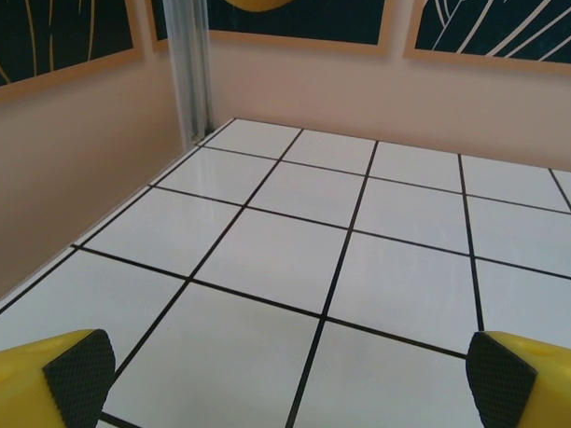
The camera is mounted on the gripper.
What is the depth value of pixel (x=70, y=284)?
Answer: Roughly 259 millimetres.
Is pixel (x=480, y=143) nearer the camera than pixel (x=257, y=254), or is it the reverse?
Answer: Pixel (x=257, y=254).
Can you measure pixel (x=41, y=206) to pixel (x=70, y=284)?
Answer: Roughly 92 millimetres.
